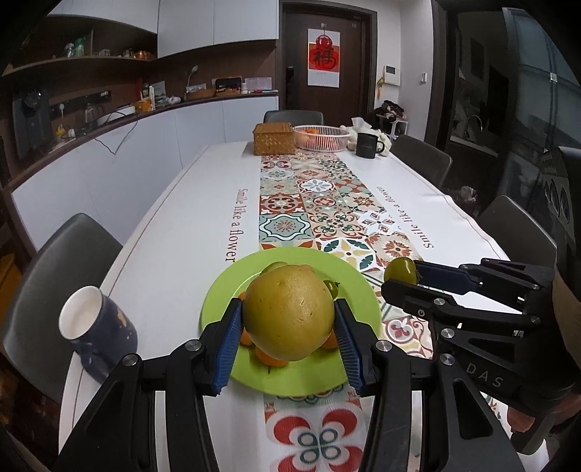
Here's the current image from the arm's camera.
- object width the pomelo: 4.5 centimetres
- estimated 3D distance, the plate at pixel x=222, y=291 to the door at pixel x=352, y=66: 249.8 centimetres
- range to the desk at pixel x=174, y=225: 43.8 centimetres
